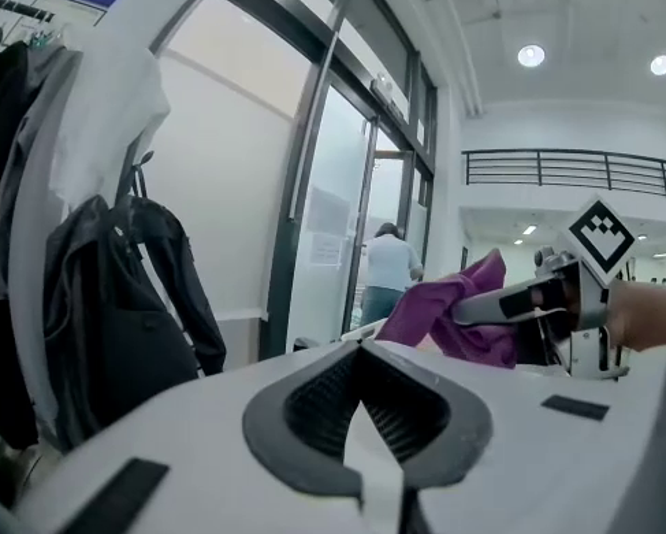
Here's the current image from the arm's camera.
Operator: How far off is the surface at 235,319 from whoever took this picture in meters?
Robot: 1.132
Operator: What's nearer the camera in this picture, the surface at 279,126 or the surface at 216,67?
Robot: surface at 216,67
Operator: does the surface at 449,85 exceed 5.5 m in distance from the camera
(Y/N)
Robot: N.
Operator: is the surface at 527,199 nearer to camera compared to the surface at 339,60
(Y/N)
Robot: N.
